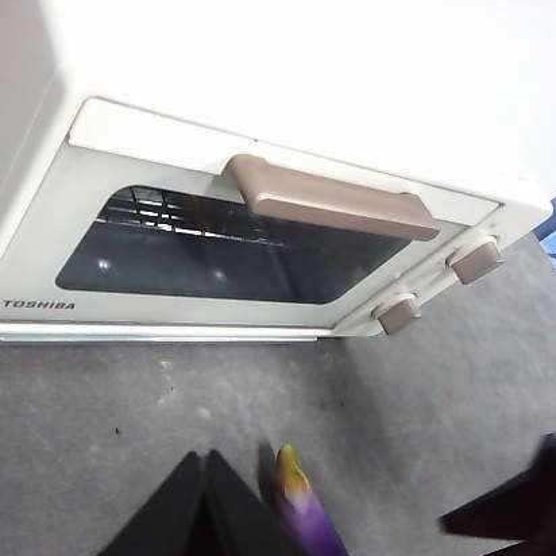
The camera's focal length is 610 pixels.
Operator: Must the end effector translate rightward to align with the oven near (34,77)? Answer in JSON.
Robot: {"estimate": false}
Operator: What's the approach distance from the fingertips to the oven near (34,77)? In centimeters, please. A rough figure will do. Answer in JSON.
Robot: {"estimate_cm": 15}
